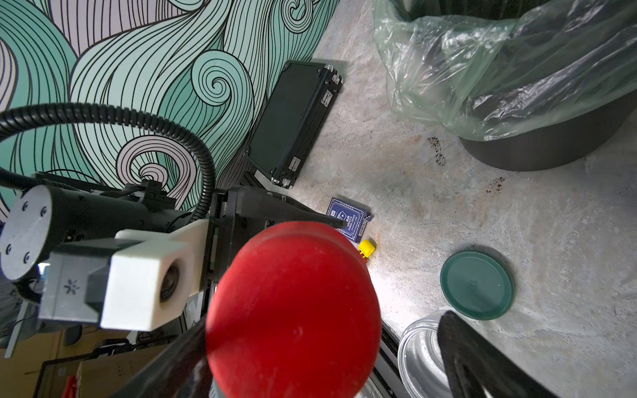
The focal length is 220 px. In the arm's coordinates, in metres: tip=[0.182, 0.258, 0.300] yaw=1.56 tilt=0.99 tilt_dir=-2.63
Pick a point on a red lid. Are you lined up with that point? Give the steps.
Red lid: pixel (293, 310)
Spot straight below the gripper: (325, 324)
Gap right in the picture: about 0.005 m (measured in the arm's xy plane; from this camera angle, the point appears left of the landing spot)
Gap up in the picture: about 0.007 m
Picture right, in the arm's axes = (cos(yaw), sin(yaw)) = (cos(1.56), sin(1.56)) = (0.011, 1.000)
Picture up, in the arm's axes = (-sin(yaw), cos(yaw)) = (-1.000, 0.011)
Move = gap right * picture right + gap up * picture up = 0.005 * (0.011, 1.000) + 0.007 * (-1.000, 0.011) = (-0.007, 0.005) m
New position = tip + move = (0.182, 0.258) + (-0.007, 0.005) = (0.175, 0.263) m
Length of the move = sqrt((-0.007)^2 + 0.005^2) = 0.009 m
Lined up (within 0.02 m)? 0.009 < 0.02, so yes
